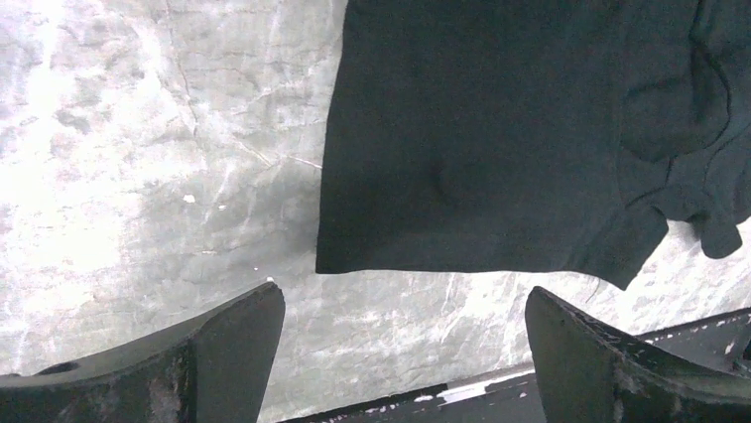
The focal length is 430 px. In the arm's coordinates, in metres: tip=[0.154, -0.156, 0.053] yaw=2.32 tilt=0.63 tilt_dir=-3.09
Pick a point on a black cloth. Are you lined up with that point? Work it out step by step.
Black cloth: pixel (545, 124)
Spot straight below the gripper: (363, 244)
Gap right in the picture: about 0.088 m
Gap up in the picture: about 0.046 m
Picture right, in the arm's axes = (cos(yaw), sin(yaw)) = (cos(2.32), sin(2.32)) = (-0.681, 0.732)
Picture up, in the arm's axes = (-sin(yaw), cos(yaw)) = (-0.732, -0.681)
Move = gap right * picture right + gap up * picture up = 0.088 * (-0.681, 0.732) + 0.046 * (-0.732, -0.681) = (-0.094, 0.033) m
Target = tip + move = (0.154, -0.156) + (-0.094, 0.033) = (0.060, -0.123) m
Length of the move = sqrt((-0.094)^2 + 0.033^2) = 0.100 m
Lined up (within 0.02 m)? 0.100 >= 0.02, so no
